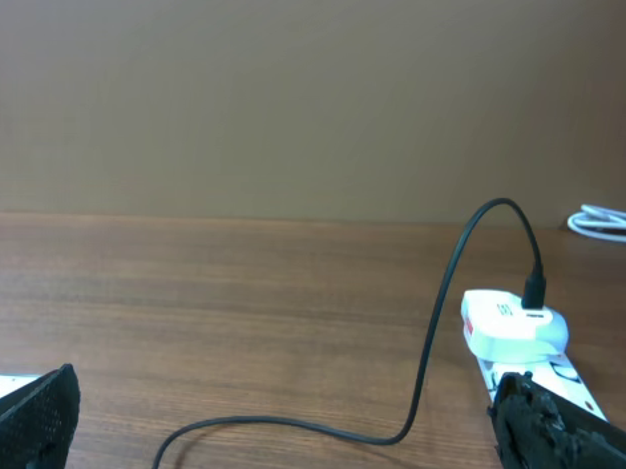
What is the distance between the camera and the spot at pixel (68, 158) in centimeters? Round it. Reply in plain English.
That's 62 centimetres.
How much distance separates the camera from the spot at pixel (437, 173) in centimeters? Round it. Reply in plain English.
It's about 60 centimetres away.
Estimate the distance from the camera to the spot at pixel (138, 20). Measure in centimeters. Round it. Reply in plain English.
Looks like 53 centimetres.
The spot at pixel (419, 269) and the spot at pixel (227, 198): how much farther off is the second one in centimeters? Round it. Reply in plain English.
The spot at pixel (227, 198) sits 12 centimetres further back.
camera to the spot at pixel (608, 138) distance pls
Measure in centimeters. Round it. Reply in plain English.
57 centimetres, roughly.
